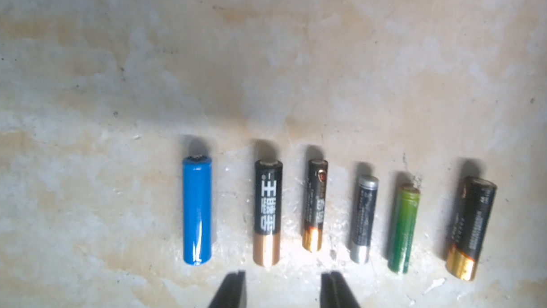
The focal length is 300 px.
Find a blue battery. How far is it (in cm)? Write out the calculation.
Position in the image: (195, 164)
Edges: (197, 155), (197, 265)
Size in pixels = 265 - 155 = 110 px
True size ≈ 5.1 cm
Depth = focal length × true size / size in pixels = 300 × 5.1 / 110 = 13.9 cm
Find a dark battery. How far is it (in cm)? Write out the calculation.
Position in the image: (318, 166)
Edges: (310, 251), (318, 159)
Size in pixels = √((318 - 310)² + (251 - 159)²) = 92 px
True size ≈ 4.5 cm
Depth = focal length × true size / size in pixels = 300 × 4.5 / 92 = 14.7 cm
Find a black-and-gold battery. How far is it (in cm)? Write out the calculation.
Position in the image: (267, 170)
Edges: (265, 266), (268, 161)
Size in pixels = √((268 - 265)² + (266 - 161)²) = 105 px
True size ≈ 5.0 cm
Depth = focal length × true size / size in pixels = 300 × 5.0 / 105 = 14.3 cm
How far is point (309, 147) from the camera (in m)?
0.15
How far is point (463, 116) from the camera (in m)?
0.15
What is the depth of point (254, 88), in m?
0.15
